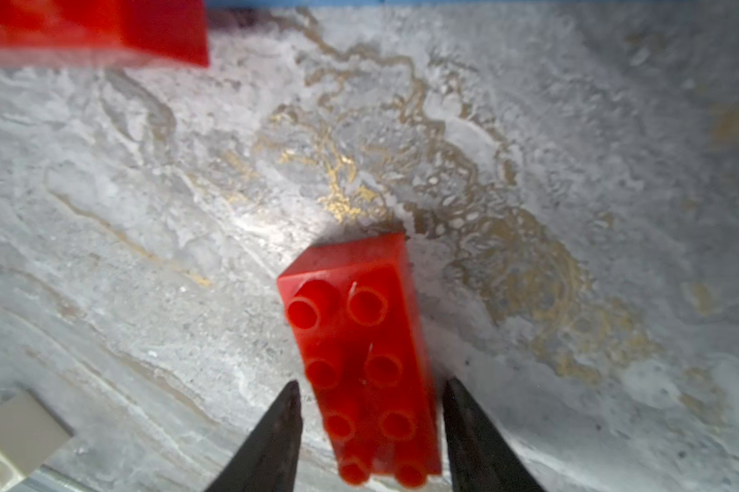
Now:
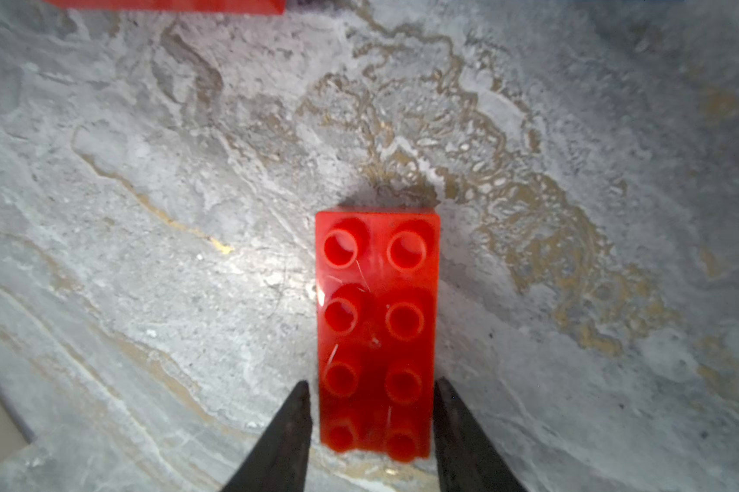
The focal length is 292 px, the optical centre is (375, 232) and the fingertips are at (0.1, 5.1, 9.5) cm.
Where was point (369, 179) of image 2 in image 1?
[335, 215]
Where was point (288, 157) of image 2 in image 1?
[251, 194]
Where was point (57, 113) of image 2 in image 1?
[24, 155]
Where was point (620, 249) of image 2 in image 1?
[603, 283]
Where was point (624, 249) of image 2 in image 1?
[607, 283]
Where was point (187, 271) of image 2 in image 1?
[174, 302]
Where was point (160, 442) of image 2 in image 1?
[178, 440]
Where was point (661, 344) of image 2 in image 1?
[642, 374]
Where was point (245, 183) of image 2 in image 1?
[214, 220]
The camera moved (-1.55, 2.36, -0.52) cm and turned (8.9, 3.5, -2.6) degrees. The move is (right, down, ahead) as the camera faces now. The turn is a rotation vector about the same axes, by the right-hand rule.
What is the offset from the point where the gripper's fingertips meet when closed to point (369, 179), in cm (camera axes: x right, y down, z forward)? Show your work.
In image 1: (335, 215)
Lens distortion: small
With the camera's turn undone = (335, 215) rotated by (-8.9, -3.5, 2.6) degrees = (316, 258)
Disparity in y = 258 − 179 = 79 px
Pixels from centre = 258 − 232 = 26 px
Depth = (focal length × move down − pixels from centre × move ahead) ÷ disparity = (292 × 2.36 − 26 × (-0.52)) ÷ 79 = (689.12 − (-13.52)) ÷ 79 = 702.64 ÷ 79 = 8.9 cm
Right of the camera = (x − centre x) × depth ÷ focal length = (369 − 375) × 8.9 ÷ 292 = -0.2 cm
Down from the camera = (y − centre y) × depth ÷ focal length = (179 − 232) × 8.9 ÷ 292 = -1.6 cm
From the fingertips = (right, down, depth) − fingertips = (-0.2, -1.6, 8.9) − (0.1, 5.1, 9.5) = (-0.3, -6.7, -0.6) cm
If I closed now, would that point be between the fingertips? no
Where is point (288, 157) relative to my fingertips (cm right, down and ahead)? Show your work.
In image 1: (251, 194)
Lens distortion: small
With the camera's turn undone = (251, 194) rotated by (-8.9, -3.5, 2.6) degrees = (232, 233)
Disparity in y = 233 − 157 = 76 px
Pixels from centre = 233 − 232 = 1 px
Depth = (focal length × move down − pixels from centre × move ahead) ÷ disparity = (292 × 2.36 − 1 × (-0.52)) ÷ 76 = (689.12 − (-0.52)) ÷ 76 = 689.64 ÷ 76 = 9.1 cm
Right of the camera = (x − centre x) × depth ÷ focal length = (288 − 375) × 9.1 ÷ 292 = -2.7 cm
Down from the camera = (y − centre y) × depth ÷ focal length = (157 − 232) × 9.1 ÷ 292 = -2.3 cm
From the fingertips = (right, down, depth) − fingertips = (-2.7, -2.3, 9.1) − (0.1, 5.1, 9.5) = (-2.8, -7.4, -0.4) cm
If I closed now, would that point be between the fingertips? no
